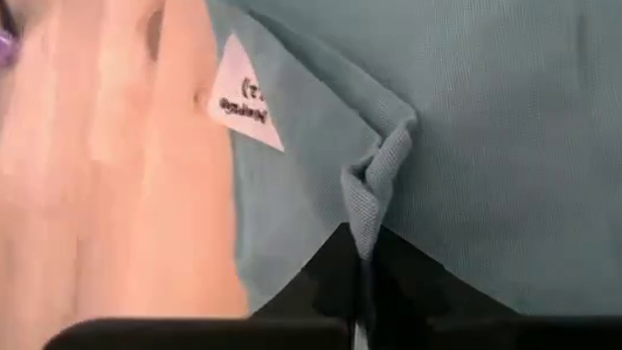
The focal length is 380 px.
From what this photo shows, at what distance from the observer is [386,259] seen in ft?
0.256

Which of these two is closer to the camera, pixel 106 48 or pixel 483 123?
pixel 483 123

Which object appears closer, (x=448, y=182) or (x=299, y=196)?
(x=448, y=182)

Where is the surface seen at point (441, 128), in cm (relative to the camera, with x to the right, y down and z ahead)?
(3.9, -1.4, 11.1)

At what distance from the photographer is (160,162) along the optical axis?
182 millimetres

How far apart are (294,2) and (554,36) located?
8.6 cm

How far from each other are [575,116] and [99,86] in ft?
0.701

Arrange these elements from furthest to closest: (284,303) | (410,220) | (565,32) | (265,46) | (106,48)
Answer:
(106,48) > (265,46) > (410,220) > (565,32) > (284,303)

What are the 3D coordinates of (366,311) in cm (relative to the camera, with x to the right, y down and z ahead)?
(1.4, 3.4, 9.4)

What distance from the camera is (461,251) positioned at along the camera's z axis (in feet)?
0.366

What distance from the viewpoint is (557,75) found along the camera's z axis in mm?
96

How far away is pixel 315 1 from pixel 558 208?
0.102 meters

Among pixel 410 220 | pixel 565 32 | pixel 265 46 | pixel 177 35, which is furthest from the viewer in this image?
pixel 177 35

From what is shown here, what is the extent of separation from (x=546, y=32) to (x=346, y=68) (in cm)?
5.8

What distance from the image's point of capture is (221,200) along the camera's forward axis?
0.163 meters

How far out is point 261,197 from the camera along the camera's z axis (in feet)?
0.487

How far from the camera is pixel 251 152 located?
0.150 meters

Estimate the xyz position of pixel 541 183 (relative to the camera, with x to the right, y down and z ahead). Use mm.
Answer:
(63, 2, 100)

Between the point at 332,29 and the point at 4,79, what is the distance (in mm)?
247

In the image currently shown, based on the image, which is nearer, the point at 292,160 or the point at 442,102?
the point at 442,102

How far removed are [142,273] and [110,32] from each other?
12.5cm

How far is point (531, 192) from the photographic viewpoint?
0.332 feet

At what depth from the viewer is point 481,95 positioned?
0.105 metres
